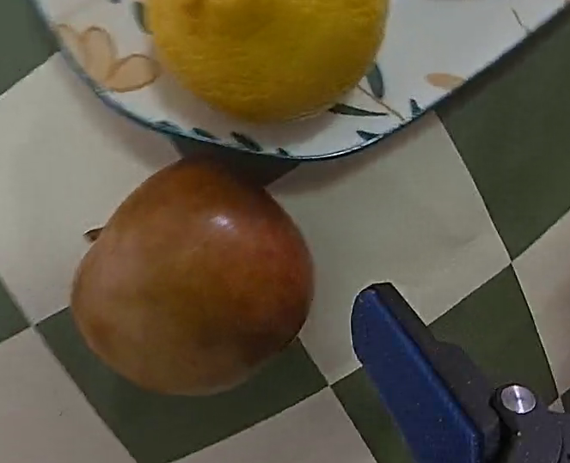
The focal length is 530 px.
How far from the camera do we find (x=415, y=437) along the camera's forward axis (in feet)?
0.306

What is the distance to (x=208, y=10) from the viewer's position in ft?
0.299

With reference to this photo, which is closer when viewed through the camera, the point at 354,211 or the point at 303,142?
the point at 303,142

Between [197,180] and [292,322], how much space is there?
42mm

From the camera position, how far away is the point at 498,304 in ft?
0.616

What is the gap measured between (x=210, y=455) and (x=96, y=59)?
148 mm

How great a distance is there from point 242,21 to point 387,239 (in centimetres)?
10.3

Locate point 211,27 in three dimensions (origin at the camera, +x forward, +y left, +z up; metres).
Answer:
(0.094, 0.013, 0.039)

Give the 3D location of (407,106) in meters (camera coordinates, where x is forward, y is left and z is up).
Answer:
(0.143, -0.035, 0.033)

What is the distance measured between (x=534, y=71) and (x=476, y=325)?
92 millimetres

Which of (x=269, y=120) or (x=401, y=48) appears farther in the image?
(x=401, y=48)

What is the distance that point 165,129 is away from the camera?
0.441ft

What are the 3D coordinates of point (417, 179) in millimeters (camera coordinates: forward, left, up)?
(175, -45, 16)

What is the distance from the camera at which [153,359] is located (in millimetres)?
121

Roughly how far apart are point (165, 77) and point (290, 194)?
56 mm

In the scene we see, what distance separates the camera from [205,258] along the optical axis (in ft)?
0.376

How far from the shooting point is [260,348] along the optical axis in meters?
0.125

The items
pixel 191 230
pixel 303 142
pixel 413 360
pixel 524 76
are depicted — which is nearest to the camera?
pixel 413 360

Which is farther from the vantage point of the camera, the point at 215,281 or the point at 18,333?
the point at 18,333

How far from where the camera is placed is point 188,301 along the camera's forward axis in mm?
114

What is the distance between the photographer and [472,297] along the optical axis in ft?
0.610

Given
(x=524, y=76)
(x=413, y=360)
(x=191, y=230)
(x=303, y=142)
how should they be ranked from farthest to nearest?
(x=524, y=76) > (x=303, y=142) > (x=191, y=230) > (x=413, y=360)

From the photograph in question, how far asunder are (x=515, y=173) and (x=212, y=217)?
11.8 centimetres
